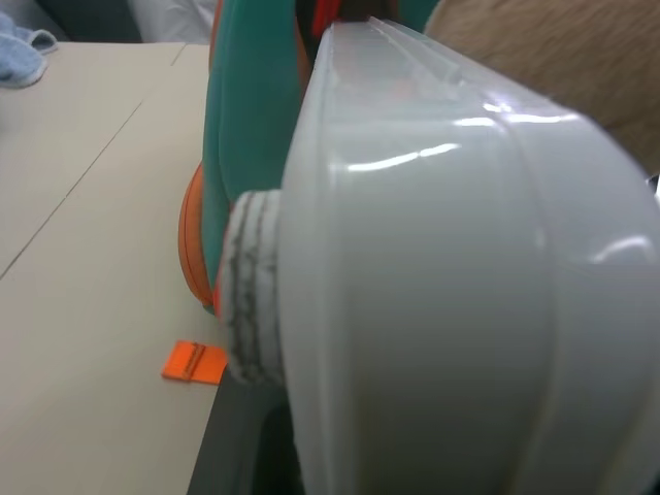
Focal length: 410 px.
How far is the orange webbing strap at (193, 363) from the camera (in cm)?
25.9
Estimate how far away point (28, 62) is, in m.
0.507
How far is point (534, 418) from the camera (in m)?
0.050
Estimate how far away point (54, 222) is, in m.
0.342
